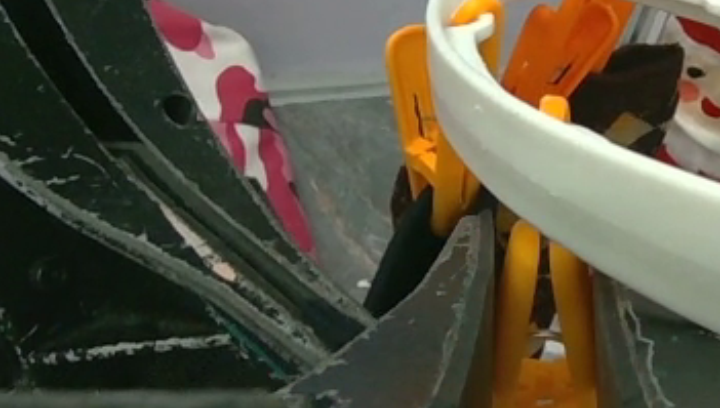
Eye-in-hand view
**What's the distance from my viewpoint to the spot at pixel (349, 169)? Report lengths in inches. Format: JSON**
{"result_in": 27.6}

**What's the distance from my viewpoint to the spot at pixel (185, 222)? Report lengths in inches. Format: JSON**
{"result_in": 7.1}

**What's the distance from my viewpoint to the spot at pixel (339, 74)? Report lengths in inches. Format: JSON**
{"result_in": 31.7}

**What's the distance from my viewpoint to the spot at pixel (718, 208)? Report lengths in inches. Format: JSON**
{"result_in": 3.6}

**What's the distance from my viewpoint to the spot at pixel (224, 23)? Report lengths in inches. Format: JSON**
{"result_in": 30.0}

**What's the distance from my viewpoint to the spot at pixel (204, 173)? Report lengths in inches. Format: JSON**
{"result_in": 7.4}

